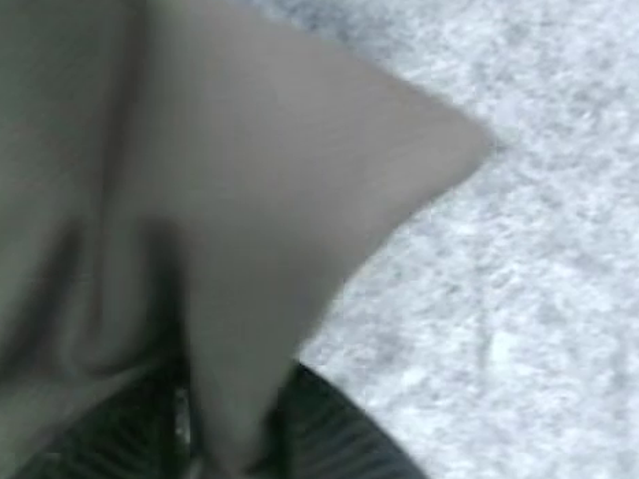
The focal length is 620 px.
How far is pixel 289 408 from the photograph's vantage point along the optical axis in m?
0.11

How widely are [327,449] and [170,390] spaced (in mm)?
32

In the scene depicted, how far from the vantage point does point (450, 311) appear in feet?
0.45

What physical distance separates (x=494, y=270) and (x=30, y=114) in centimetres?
10.0

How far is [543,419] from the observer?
14.2cm

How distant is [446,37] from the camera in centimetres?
13.2

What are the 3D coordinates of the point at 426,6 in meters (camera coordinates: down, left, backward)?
(-0.048, -0.022, -0.131)

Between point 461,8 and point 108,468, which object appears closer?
point 108,468

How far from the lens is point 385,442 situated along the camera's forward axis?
0.325ft

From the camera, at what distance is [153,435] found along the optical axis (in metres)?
0.10

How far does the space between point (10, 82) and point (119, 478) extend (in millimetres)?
75

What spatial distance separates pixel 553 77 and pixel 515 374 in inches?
2.50

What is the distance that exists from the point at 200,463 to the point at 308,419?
0.086 feet

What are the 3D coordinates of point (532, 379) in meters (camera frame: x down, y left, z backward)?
(0.031, -0.046, -0.141)

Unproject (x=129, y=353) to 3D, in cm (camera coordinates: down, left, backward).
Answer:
(2.3, 3.8, -12.2)

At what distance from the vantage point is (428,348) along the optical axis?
13.9 centimetres

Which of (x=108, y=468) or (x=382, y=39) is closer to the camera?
(x=108, y=468)

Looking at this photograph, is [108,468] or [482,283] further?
[482,283]

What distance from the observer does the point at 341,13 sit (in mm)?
131

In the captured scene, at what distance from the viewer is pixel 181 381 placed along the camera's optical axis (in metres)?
0.12

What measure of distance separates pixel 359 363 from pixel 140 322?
49 mm
